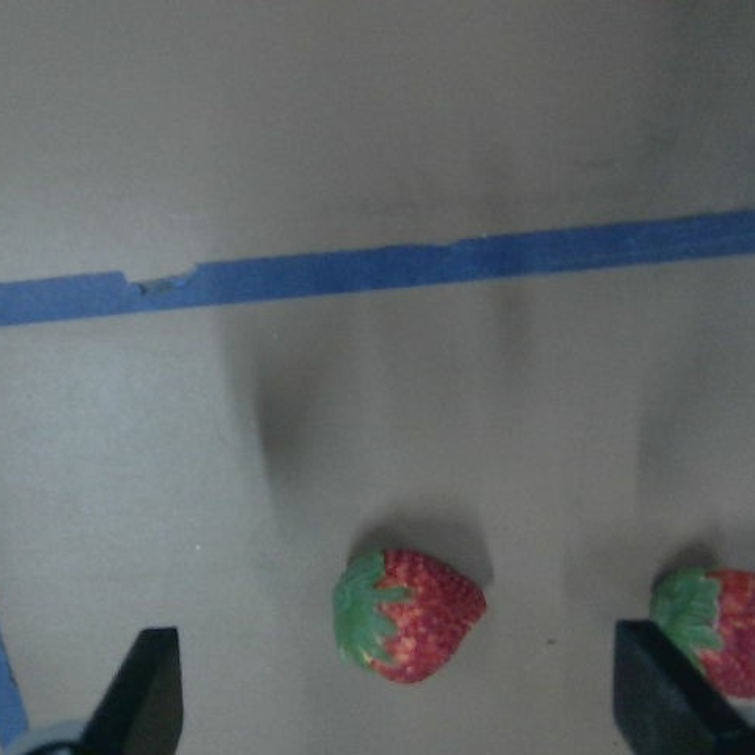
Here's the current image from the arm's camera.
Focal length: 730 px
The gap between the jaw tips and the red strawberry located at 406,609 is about 0.9 centimetres.
